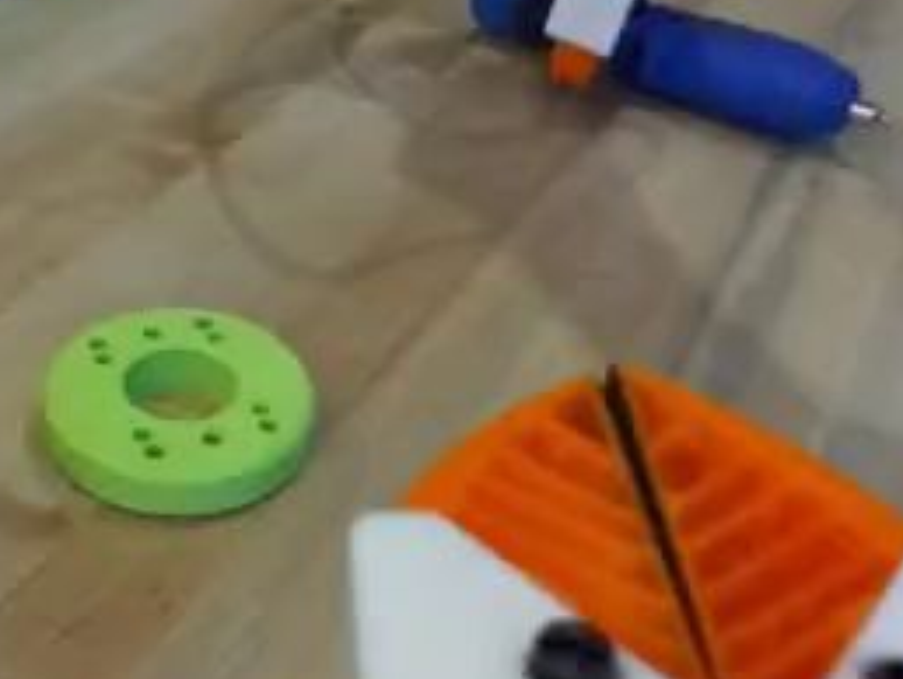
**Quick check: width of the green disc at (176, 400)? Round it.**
3 in.

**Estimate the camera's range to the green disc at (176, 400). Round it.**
17 in.

